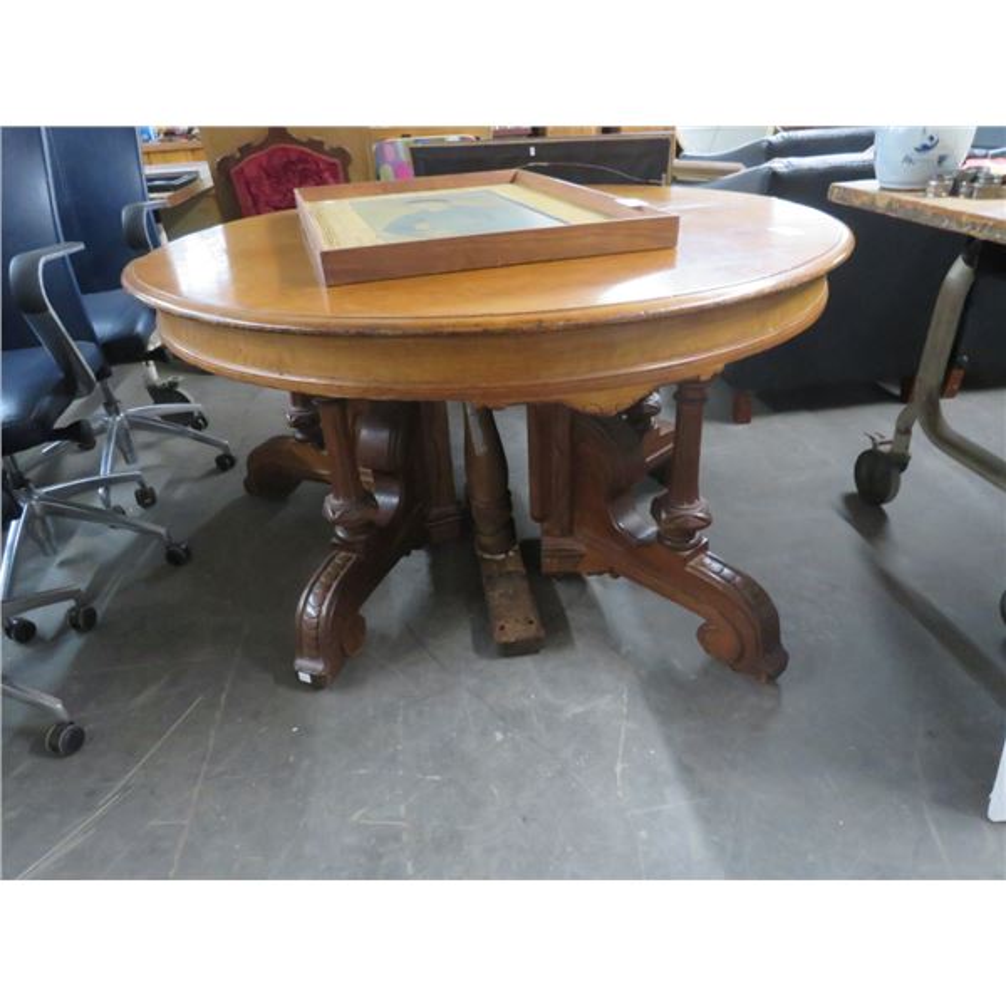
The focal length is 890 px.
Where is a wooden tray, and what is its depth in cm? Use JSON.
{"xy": [468, 223], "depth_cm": 143.8}
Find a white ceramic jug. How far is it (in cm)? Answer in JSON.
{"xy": [919, 153], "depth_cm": 187.3}
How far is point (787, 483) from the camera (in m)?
2.520
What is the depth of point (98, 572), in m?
2.287
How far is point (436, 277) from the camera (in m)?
1.315
